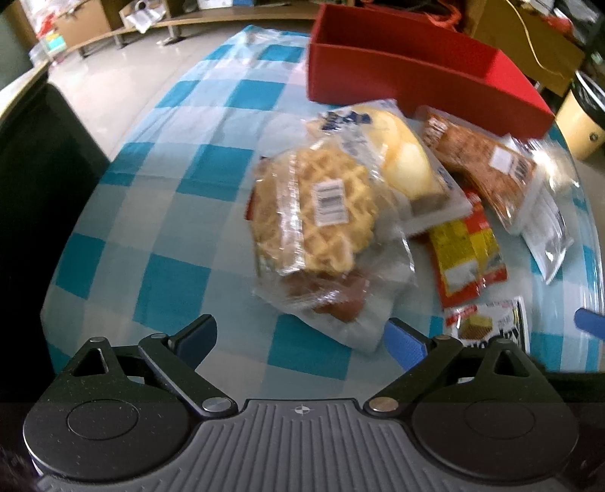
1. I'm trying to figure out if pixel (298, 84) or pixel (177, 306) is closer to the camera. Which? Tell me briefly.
Should be pixel (177, 306).
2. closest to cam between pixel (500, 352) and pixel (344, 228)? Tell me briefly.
Pixel (500, 352).
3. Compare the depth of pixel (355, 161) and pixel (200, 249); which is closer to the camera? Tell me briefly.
Pixel (355, 161), by the look of it.
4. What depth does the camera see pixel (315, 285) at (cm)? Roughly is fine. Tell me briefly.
Somewhere near 16 cm.
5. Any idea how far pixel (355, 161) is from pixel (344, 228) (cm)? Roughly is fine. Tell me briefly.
4 cm
